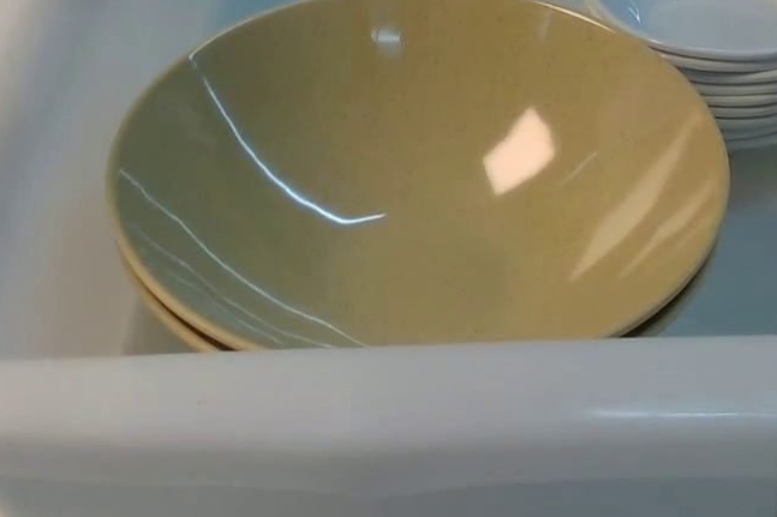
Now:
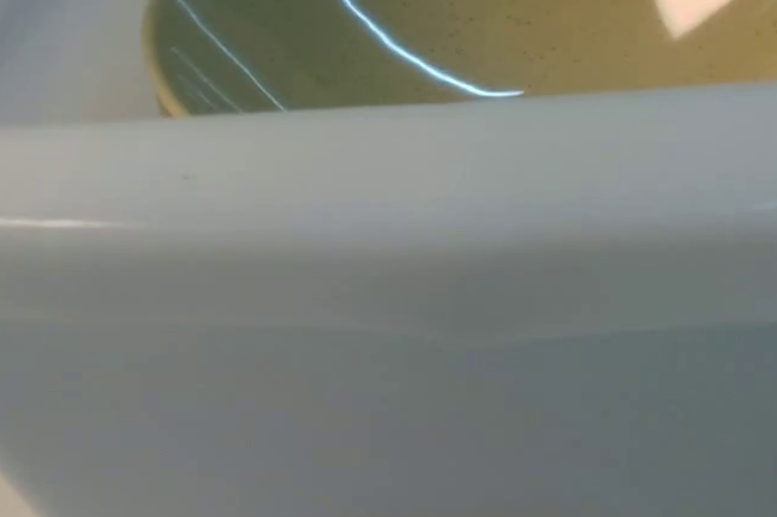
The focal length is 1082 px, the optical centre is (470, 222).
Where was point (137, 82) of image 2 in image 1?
[85, 211]
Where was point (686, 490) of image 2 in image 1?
out of view
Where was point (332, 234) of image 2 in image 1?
[292, 440]
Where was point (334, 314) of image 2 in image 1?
[290, 481]
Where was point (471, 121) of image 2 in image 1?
[369, 363]
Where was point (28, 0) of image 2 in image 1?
[20, 178]
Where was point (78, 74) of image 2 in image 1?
[50, 222]
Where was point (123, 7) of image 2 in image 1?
[75, 154]
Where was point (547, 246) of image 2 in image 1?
[413, 447]
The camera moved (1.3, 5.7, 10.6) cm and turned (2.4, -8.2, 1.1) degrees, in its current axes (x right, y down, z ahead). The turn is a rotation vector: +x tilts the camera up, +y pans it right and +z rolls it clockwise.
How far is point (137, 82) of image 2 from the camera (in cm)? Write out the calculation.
In image 1: (85, 211)
Lens distortion: small
Corrected for the turn = (85, 211) rotated by (-2.4, 8.2, -1.1) degrees = (252, 262)
Shift in y = 262 - 82 = 180 px
Pixels from centre = 262 - 222 = 40 px
Depth = (focal length * move down - pixels from centre * move ahead) / shift = (1082 * 5.7 - 40 * 10.6) / 180 = (6167.4 - 424) / 180 = 5743.4 / 180 = 31.9 cm
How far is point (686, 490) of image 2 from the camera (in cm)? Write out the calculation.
In image 1: out of view, so can't triangulate
Depth: about 20.5 cm
